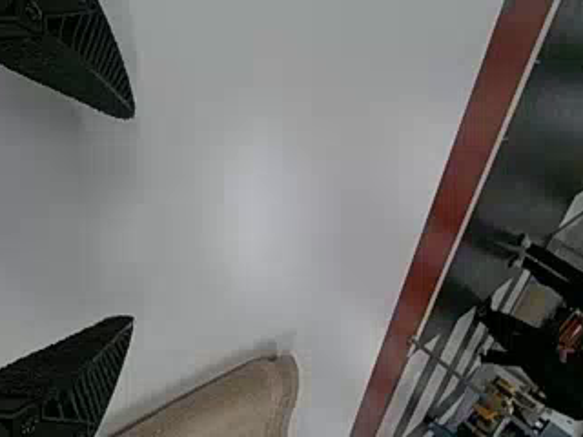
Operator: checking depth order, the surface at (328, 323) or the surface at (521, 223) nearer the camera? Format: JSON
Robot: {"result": "surface at (328, 323)"}
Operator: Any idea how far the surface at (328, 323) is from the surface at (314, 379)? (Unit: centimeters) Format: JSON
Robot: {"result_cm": 10}
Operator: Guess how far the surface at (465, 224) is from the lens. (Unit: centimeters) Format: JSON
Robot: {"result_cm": 303}
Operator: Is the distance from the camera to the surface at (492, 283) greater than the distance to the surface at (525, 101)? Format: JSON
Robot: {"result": true}
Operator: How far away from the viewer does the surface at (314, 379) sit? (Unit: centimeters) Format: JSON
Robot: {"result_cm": 51}
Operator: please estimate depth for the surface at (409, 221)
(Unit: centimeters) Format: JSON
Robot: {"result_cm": 47}
